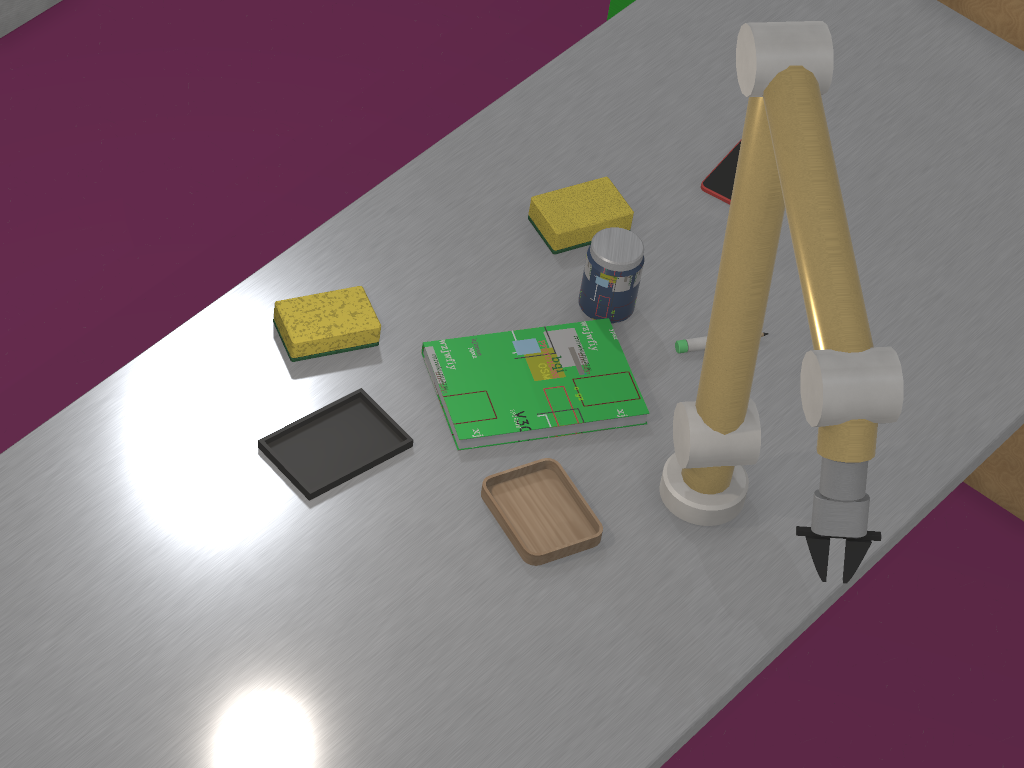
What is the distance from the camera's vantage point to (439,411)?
3.871m

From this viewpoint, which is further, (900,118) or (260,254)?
(260,254)

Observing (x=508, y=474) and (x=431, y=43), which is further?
(x=431, y=43)

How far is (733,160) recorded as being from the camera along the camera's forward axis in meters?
4.228

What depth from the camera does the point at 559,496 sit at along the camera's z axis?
3796 millimetres

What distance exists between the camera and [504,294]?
4020 millimetres

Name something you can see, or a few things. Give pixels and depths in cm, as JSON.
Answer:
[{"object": "sponge", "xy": [578, 214], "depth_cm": 407.9}]

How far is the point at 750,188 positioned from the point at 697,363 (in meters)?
0.515

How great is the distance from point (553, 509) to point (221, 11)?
6.576 ft

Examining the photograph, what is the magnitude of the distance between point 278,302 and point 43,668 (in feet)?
1.963

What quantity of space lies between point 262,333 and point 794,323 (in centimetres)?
66.0

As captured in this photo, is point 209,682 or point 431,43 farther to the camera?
point 431,43

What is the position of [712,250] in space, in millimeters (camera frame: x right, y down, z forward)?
(253, -168, 4118)

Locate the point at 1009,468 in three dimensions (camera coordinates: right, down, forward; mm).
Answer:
(748, 127, 4913)

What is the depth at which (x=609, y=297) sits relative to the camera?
13.012ft

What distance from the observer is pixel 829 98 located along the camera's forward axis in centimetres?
434.8

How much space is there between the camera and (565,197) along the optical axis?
4.098m

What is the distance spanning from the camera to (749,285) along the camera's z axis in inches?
140.77
